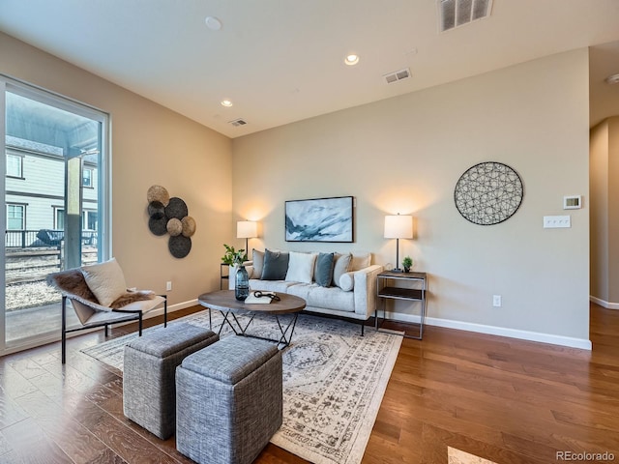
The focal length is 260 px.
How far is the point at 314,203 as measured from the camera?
408 cm

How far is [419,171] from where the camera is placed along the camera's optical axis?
11.1ft

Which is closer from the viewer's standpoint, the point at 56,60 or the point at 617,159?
the point at 56,60

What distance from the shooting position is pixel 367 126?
3719mm

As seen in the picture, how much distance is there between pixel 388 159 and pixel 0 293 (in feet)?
14.6

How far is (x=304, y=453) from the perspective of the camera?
136cm

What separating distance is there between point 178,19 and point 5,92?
6.09 feet

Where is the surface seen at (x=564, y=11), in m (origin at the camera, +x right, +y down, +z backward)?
(2.12, -1.84, -2.14)

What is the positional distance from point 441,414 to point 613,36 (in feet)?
12.0

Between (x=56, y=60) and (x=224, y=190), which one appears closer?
(x=56, y=60)

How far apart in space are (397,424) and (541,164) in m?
2.98

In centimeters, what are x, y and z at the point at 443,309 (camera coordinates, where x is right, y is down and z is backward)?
(168, 98, -322)

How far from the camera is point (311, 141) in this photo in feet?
13.6

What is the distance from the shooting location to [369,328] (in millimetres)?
3170

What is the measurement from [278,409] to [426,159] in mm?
3184

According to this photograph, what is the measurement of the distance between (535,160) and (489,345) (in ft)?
6.70

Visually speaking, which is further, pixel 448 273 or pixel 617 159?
pixel 617 159

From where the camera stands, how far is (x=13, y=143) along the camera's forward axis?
8.43 ft

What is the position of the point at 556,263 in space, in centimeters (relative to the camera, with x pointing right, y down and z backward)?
(260, 33, -271)

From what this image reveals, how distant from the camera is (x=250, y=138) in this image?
4766 mm

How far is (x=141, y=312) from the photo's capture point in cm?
242
